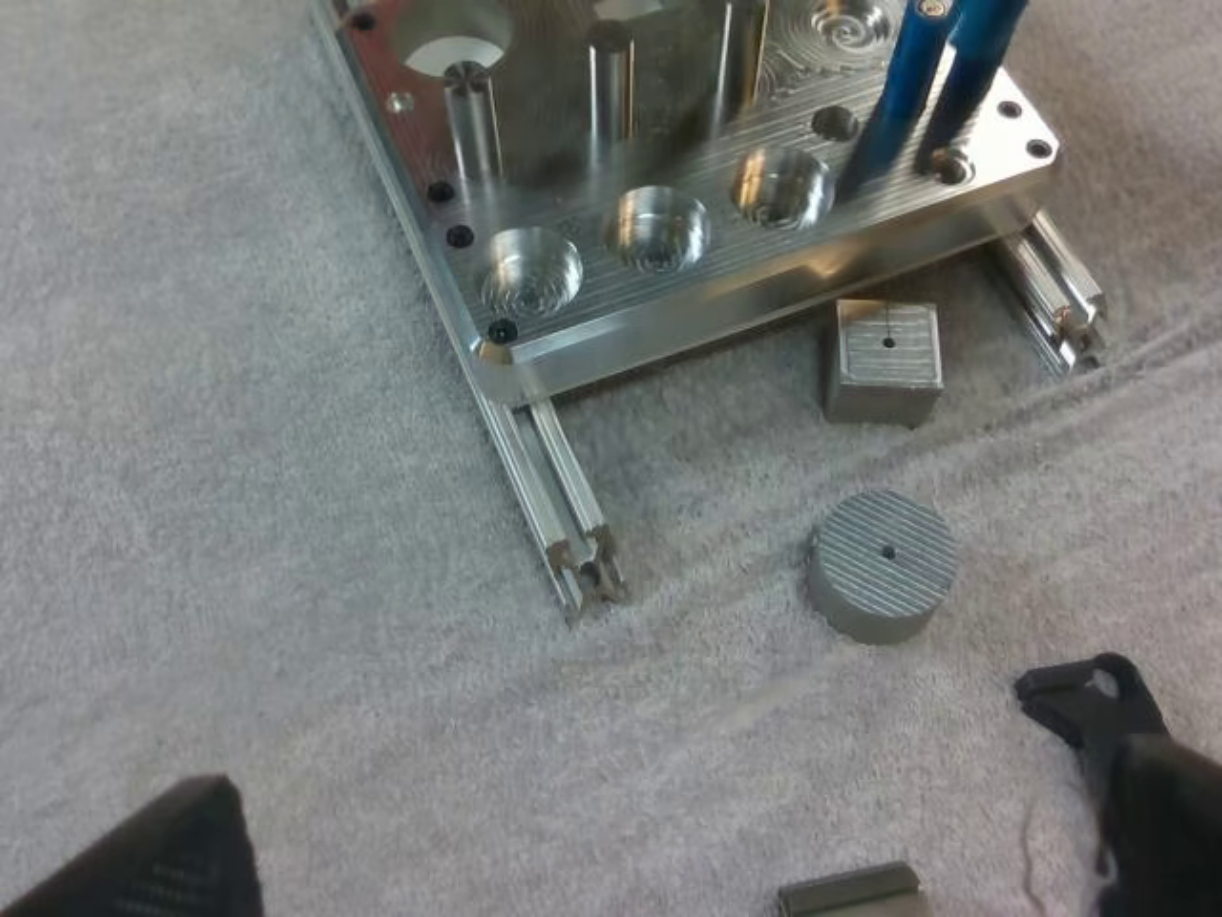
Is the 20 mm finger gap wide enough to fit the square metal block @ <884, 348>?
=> No
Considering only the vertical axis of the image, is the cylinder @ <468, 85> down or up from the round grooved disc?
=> Up
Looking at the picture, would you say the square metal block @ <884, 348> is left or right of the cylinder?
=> Right
